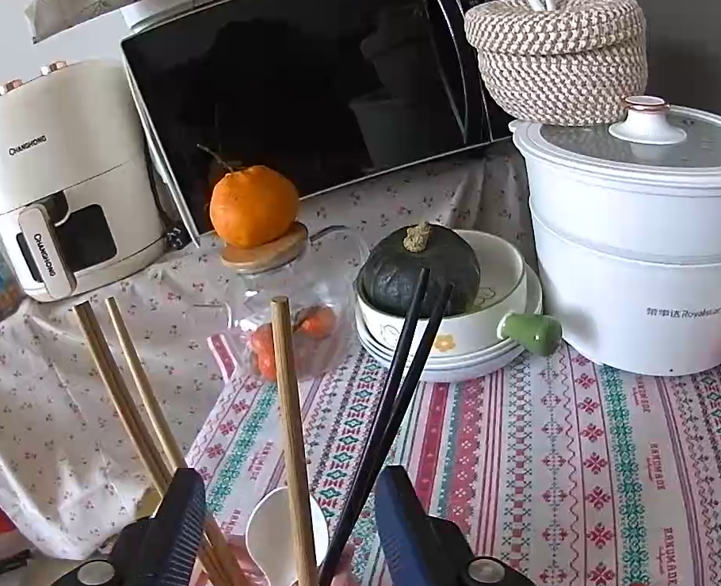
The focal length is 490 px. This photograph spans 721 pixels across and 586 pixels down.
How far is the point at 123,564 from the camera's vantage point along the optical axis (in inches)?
2.72

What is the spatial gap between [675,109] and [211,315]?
583mm

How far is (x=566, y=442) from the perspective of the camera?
1.061 feet

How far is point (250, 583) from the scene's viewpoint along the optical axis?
0.210 metres

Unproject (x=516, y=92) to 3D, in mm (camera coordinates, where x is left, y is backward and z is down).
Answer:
(-135, -373, -170)

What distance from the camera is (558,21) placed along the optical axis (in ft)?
0.991

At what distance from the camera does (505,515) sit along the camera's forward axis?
28.5 centimetres

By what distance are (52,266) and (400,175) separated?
16.88 inches

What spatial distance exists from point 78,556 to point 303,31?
2.627ft

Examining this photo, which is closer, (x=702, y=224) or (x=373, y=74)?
(x=702, y=224)

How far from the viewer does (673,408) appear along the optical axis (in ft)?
1.042

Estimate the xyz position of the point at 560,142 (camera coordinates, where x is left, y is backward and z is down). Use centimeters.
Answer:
(-15.7, -34.5, -11.9)

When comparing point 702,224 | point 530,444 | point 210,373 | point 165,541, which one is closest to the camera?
point 165,541

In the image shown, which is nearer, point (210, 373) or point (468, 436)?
point (468, 436)

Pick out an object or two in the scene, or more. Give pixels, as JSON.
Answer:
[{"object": "chopstick", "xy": [293, 456]}]

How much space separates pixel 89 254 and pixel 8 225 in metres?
0.123

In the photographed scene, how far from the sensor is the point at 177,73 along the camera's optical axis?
1.431 ft

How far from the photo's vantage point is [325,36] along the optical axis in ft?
1.540
